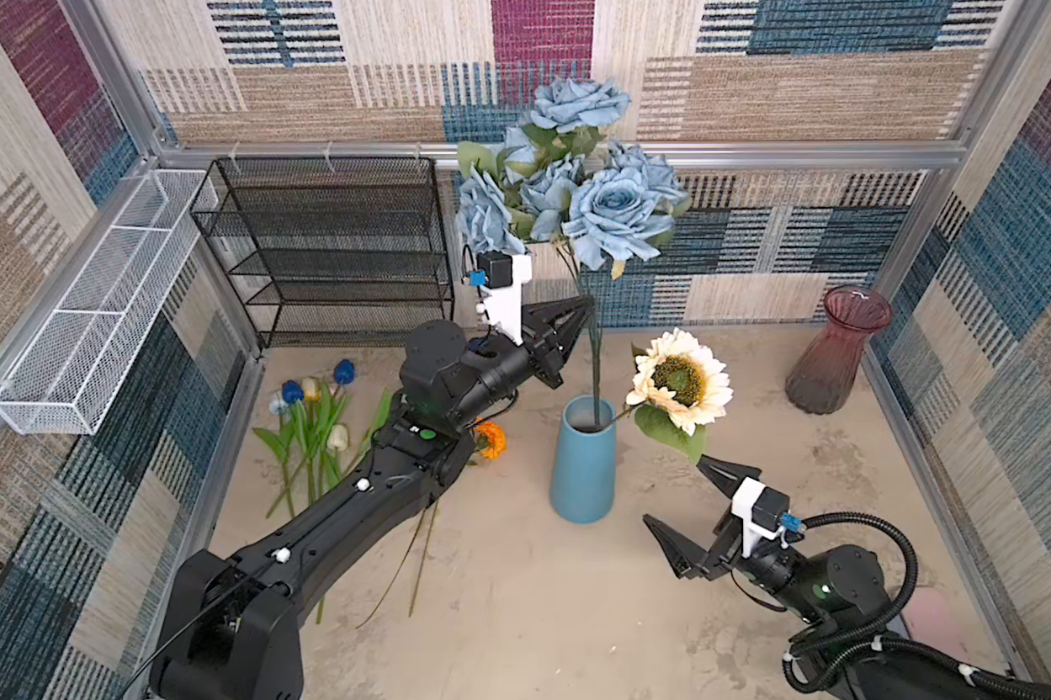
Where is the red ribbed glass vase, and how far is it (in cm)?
(822, 382), 106.9 cm
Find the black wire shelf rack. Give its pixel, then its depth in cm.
(318, 252), 112.1 cm
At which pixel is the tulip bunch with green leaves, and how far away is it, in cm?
(309, 430), 106.6 cm
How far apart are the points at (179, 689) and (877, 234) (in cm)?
120.5
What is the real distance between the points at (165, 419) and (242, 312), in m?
0.290
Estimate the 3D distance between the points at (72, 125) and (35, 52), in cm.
8.5
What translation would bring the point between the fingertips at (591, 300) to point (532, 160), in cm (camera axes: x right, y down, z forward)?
-6.5, -12.6, -8.3
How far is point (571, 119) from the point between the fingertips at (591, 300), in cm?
19.5
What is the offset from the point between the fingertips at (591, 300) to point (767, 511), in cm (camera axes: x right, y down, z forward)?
16.2, 21.8, -9.4
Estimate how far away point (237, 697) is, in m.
0.440
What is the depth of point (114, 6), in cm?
81.1
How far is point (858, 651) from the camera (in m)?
0.616
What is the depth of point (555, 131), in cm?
60.5
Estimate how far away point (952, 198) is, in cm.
103.3
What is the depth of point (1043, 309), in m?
0.844
